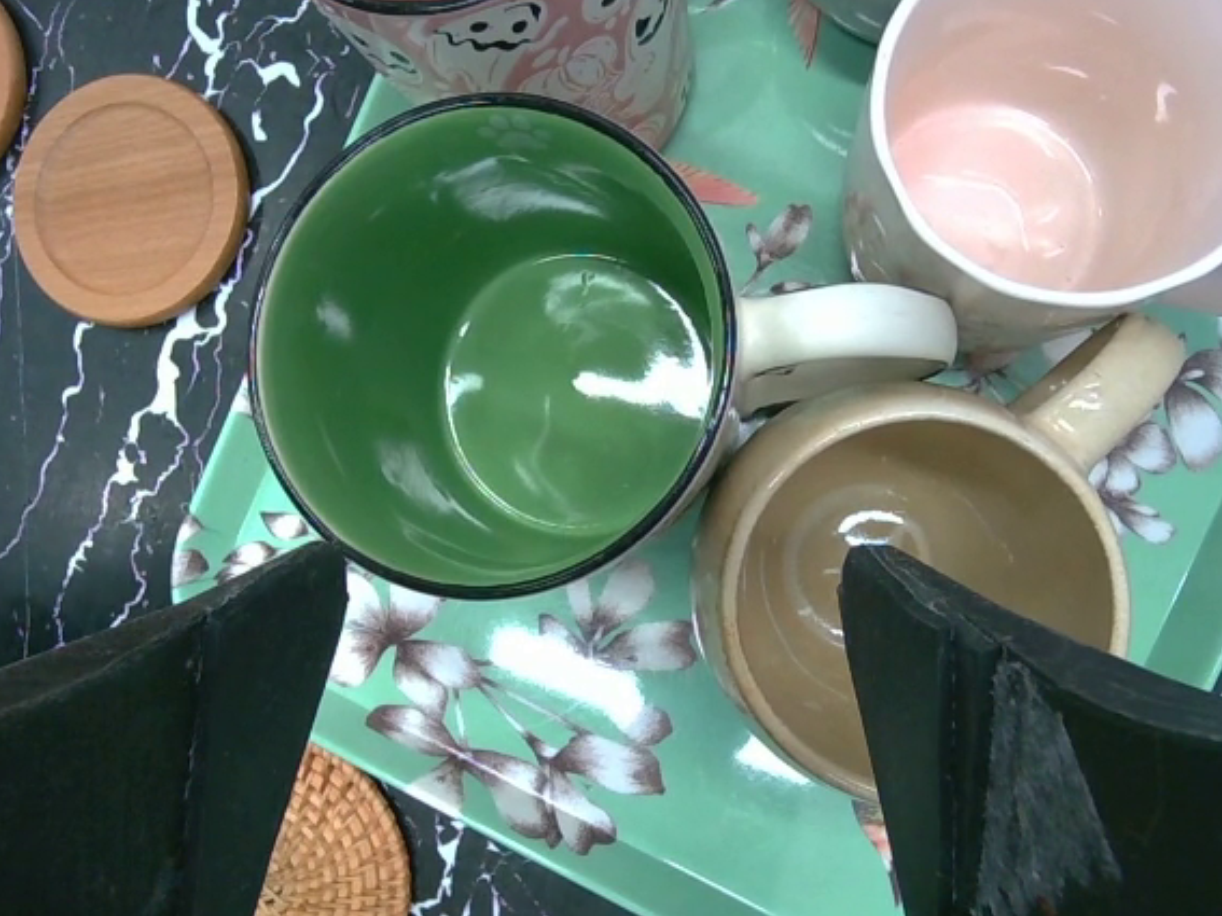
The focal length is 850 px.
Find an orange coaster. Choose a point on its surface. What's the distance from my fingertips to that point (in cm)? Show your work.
Where the fingertips would meet: pixel (591, 558), depth ~ 14.9 cm
Orange coaster: pixel (130, 186), depth ~ 29.9 cm
Ahead = object depth - fingertip depth = 29.9 - 14.9 = 15.0 cm
Right of the fingertips ~ -17.2 cm
Down from the fingertips ~ -11.5 cm
Straight-line distance = sqrt(ahead**2 + right**2 + down**2) = sqrt(15.0**2 + (-17.2)**2 + (-11.5)**2) = 25.6 cm
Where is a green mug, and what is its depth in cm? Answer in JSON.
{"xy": [514, 358], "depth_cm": 27.0}
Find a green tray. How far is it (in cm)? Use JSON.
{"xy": [561, 718], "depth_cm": 27.7}
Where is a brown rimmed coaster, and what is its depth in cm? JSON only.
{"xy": [337, 891], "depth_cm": 28.6}
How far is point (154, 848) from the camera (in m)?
0.087
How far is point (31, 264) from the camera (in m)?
0.302
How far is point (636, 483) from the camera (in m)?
0.265
